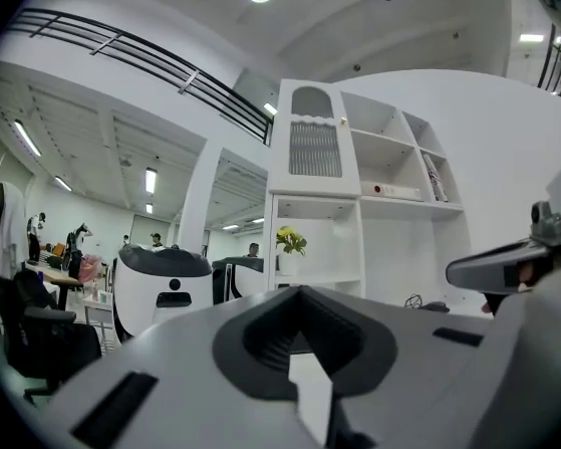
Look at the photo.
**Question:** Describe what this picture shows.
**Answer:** A low, wide-angle view over a gripper shows a bright white room with a tall shelving cabinet, a potted plant, a railing above, and a work area with people and equipment in the background.

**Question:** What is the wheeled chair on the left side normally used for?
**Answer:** It is normally used for sitting on, such as at a desk.

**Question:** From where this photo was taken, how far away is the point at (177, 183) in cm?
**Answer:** 295

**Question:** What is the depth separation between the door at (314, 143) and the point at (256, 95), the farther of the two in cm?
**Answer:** 288

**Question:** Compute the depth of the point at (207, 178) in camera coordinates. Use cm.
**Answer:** 156

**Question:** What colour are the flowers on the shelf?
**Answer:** Yellow

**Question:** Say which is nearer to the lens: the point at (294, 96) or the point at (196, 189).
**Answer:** point at (294, 96)

